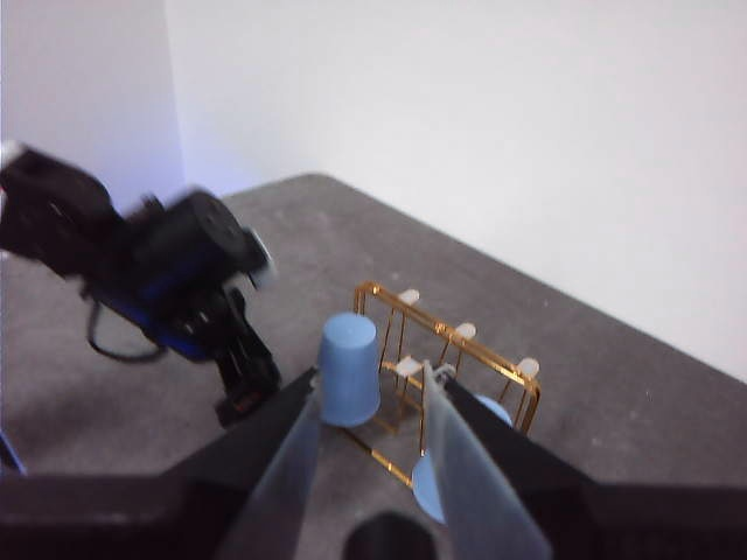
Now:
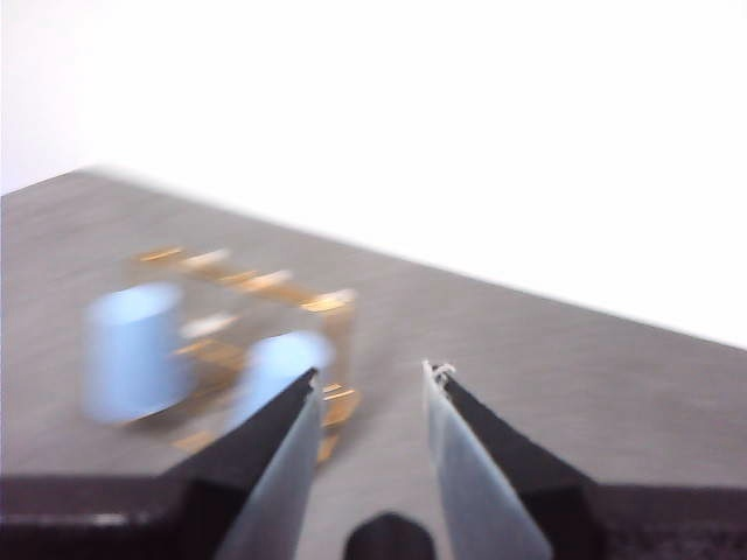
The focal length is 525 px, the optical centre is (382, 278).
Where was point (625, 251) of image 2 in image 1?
out of view
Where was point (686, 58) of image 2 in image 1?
out of view
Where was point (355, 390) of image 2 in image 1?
hidden
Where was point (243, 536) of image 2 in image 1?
on the gripper
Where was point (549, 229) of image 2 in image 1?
out of view
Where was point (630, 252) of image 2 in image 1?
out of view
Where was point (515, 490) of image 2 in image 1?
on the gripper
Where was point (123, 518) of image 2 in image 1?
on the gripper
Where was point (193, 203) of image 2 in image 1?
[405, 218]
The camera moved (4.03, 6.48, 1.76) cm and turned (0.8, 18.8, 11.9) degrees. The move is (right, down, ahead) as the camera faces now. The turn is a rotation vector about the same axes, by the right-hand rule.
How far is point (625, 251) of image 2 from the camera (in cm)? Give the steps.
Same point in image 1: out of view, so can't triangulate
Depth ≈ 79.8 cm
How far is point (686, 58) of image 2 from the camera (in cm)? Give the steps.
Same point in image 1: out of view, so can't triangulate
Depth ≈ 65.6 cm
